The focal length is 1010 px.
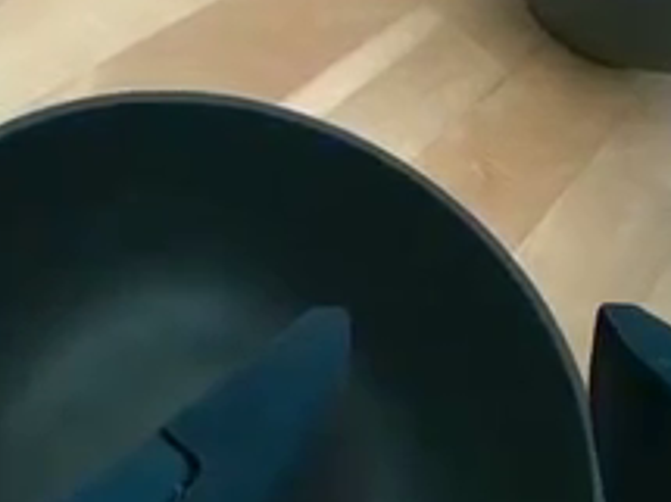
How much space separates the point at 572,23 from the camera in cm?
40.5

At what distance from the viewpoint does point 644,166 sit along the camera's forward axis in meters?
0.410

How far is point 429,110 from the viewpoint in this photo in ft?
1.261

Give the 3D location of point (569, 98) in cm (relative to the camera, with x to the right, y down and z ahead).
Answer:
(9.9, -6.5, 42.0)

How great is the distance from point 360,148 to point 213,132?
3.5 centimetres

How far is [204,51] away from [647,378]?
0.295 m

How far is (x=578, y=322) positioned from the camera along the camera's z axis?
1.134ft

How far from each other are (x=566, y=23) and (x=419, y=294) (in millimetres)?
204

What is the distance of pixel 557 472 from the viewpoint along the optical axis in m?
0.225

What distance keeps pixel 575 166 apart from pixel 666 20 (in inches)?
2.60

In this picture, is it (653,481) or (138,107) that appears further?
(138,107)

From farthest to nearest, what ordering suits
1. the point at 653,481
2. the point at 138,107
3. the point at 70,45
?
the point at 70,45 > the point at 138,107 > the point at 653,481

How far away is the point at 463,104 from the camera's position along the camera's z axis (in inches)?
15.45

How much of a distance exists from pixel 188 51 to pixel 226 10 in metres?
0.030

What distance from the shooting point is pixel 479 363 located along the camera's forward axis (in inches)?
9.62

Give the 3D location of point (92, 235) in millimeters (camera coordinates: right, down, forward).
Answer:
(-56, -4, 238)

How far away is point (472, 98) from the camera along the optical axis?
398 millimetres

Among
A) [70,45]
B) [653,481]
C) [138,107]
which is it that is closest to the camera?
[653,481]

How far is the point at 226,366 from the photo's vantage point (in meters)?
0.258

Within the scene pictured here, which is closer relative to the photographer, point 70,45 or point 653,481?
point 653,481

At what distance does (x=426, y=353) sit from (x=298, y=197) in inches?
1.96

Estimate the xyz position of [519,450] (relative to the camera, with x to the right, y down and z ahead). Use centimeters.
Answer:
(4.2, 4.5, 23.3)
